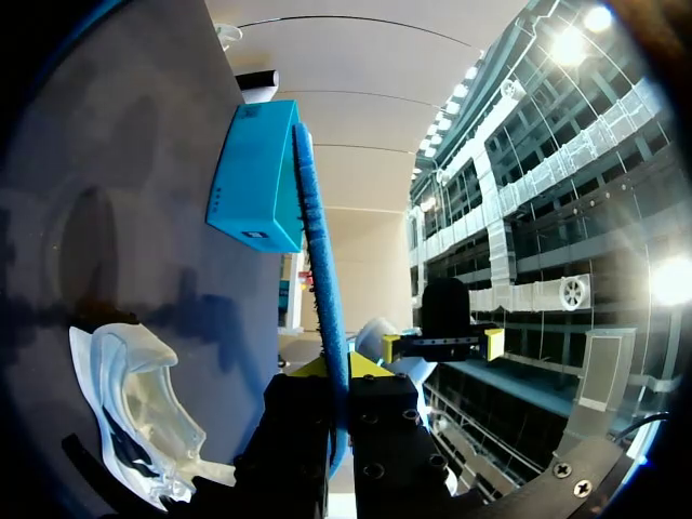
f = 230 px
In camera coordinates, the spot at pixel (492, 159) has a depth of 4113 mm.
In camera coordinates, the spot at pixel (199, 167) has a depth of 318 mm.
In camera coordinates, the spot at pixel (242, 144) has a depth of 387 mm.
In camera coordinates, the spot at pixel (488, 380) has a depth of 3903 mm.
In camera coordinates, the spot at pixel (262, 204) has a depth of 373 mm.
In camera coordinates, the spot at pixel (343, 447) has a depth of 74 mm.
